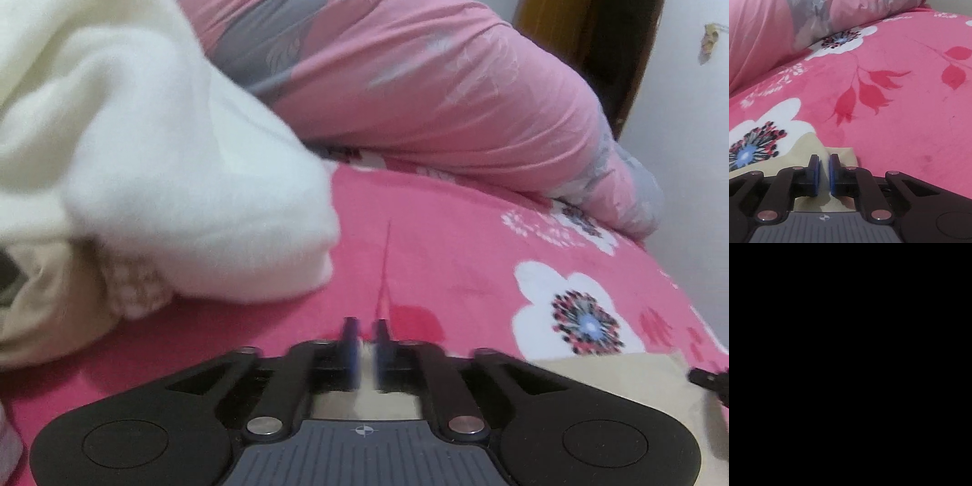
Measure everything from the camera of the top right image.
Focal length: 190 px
Find the distance between the pink floral bedspread near column 943, row 142 and the spot at column 924, row 51.
[a] 5.6cm
[b] 21.8cm
[c] 2.8cm
[d] 11.0cm
b
How far away does the pink floral bedspread near column 943, row 142 sit from the point where this was shot?
[a] 32.7cm
[b] 17.5cm
b
Camera distance of the spot at column 782, row 117?
[a] 11.2cm
[b] 18.7cm
[c] 6.7cm
[d] 31.3cm
d
Relative to the camera, is the spot at column 779, row 8 nearer than the spot at column 923, row 171?
[a] Yes
[b] No
b
As seen in the photo, which lies farther from the camera: the spot at column 924, row 51 or the spot at column 896, row 151?
[a] the spot at column 896, row 151
[b] the spot at column 924, row 51
b
Could you estimate how far the spot at column 800, row 118 is from the camera?
[a] 49.0cm
[b] 134.5cm
[c] 81.2cm
[d] 29.6cm
d
How far back from the lens is the spot at column 783, row 126?
[a] 15.1cm
[b] 4.0cm
[c] 29.3cm
[d] 7.8cm
c
